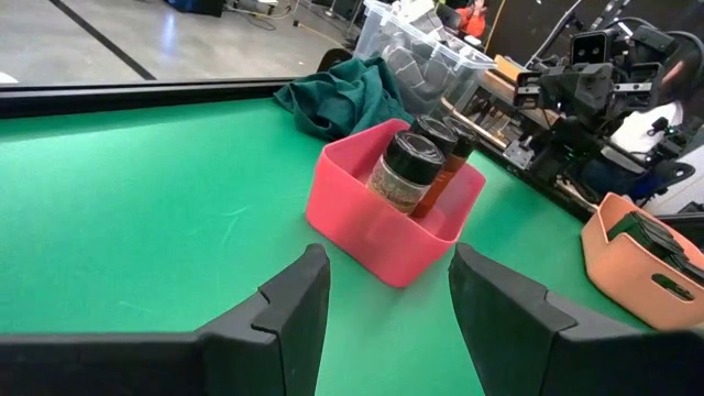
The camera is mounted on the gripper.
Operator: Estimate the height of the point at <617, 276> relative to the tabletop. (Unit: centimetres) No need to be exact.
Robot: 3 cm.
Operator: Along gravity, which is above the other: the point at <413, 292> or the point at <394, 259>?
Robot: The point at <394, 259>.
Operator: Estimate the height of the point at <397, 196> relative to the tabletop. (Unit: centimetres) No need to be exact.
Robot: 9 cm.
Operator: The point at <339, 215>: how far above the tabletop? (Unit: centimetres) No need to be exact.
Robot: 4 cm.
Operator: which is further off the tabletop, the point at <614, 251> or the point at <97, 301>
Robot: The point at <614, 251>.
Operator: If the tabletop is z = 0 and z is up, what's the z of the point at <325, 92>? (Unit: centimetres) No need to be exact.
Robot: 6 cm.
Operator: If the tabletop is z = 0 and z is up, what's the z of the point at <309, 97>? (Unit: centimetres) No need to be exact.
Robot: 4 cm.
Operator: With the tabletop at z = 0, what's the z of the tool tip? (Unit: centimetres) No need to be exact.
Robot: 16 cm.
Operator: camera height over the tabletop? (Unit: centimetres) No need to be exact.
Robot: 23 cm.
